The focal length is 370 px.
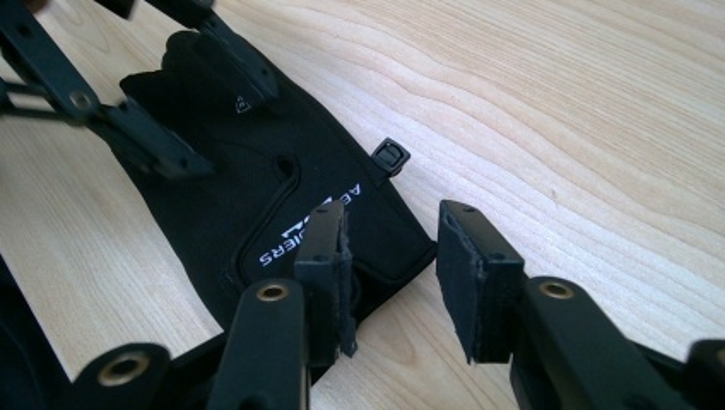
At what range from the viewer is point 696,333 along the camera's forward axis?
149mm

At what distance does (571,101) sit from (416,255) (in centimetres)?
13.1

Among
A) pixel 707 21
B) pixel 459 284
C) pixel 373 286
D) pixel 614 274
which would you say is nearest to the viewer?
pixel 459 284

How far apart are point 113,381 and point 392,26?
0.243 metres

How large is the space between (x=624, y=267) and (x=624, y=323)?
0.081 ft

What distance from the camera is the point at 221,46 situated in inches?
6.30

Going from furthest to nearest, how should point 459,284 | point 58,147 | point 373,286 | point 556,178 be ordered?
point 58,147, point 556,178, point 373,286, point 459,284

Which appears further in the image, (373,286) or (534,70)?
(534,70)

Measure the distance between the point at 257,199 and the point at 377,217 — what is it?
54mm

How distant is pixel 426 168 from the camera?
196 mm

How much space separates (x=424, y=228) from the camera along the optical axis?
18.3 cm

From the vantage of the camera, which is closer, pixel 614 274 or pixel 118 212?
pixel 614 274

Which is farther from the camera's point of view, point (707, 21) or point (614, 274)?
point (707, 21)

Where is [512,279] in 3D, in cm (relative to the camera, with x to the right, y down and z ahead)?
(2.9, 1.4, 7.2)

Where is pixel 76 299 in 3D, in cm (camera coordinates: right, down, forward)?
(-14.8, 4.9, 19.1)

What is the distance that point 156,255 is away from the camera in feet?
0.639

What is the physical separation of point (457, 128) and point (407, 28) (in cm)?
8.5

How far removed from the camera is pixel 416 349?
159mm

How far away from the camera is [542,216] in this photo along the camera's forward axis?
177 mm

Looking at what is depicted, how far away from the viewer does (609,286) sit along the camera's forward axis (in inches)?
6.30

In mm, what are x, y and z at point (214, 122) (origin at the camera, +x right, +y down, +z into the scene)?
(-72, -40, 182)

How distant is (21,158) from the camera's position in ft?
0.781

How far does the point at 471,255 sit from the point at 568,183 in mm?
133
